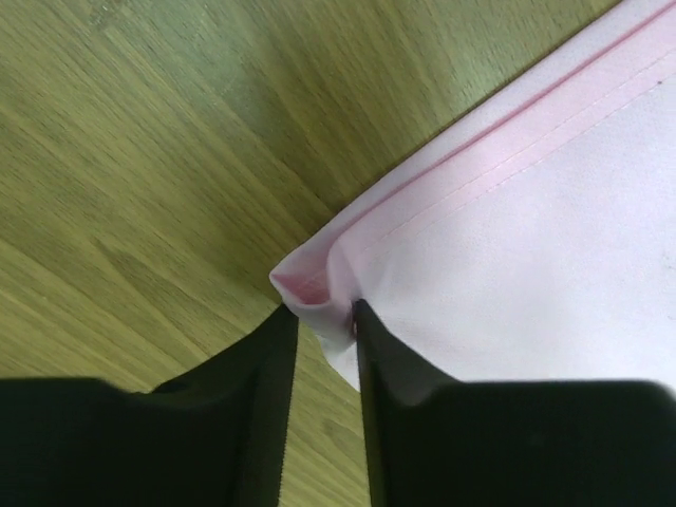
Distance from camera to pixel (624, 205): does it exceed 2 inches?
Yes.

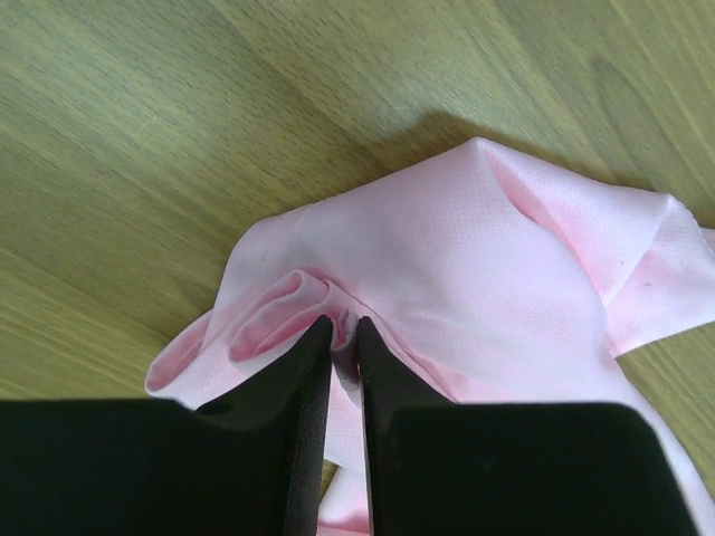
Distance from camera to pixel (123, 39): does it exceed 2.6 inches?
Yes.

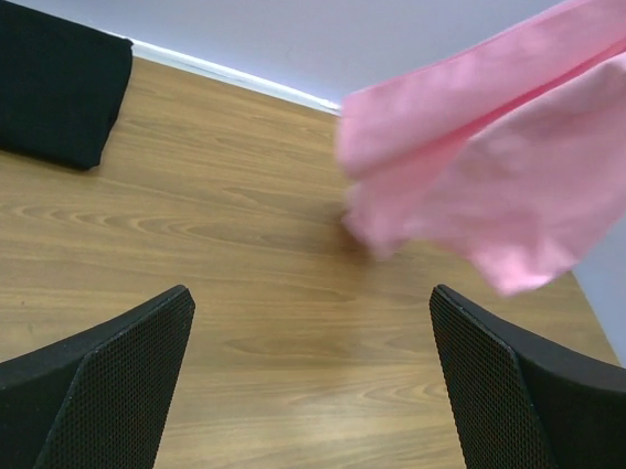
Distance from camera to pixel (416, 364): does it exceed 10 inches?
Yes.

